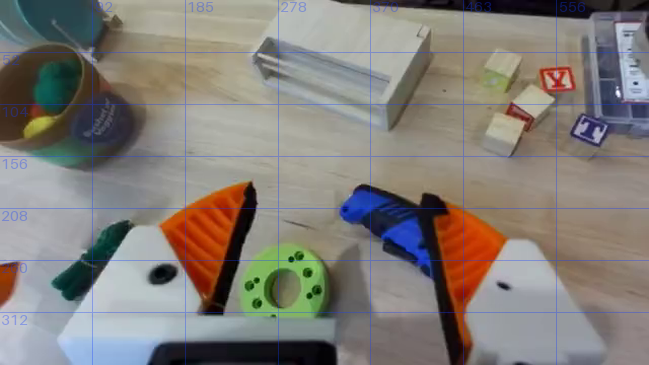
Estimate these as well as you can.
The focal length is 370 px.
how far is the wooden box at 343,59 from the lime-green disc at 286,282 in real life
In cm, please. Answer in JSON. {"value_cm": 24.7}
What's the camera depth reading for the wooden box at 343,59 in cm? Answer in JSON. {"value_cm": 40.9}
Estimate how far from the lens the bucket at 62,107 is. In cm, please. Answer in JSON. {"value_cm": 42.5}
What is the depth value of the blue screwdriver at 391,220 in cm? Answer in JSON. {"value_cm": 34.6}
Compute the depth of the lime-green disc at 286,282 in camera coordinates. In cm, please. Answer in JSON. {"value_cm": 37.9}
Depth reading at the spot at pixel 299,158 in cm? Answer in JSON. {"value_cm": 43.3}
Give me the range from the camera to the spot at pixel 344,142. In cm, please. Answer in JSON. {"value_cm": 43.0}
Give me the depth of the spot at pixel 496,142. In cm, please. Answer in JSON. {"value_cm": 37.1}
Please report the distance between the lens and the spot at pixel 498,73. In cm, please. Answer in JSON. {"value_cm": 39.3}
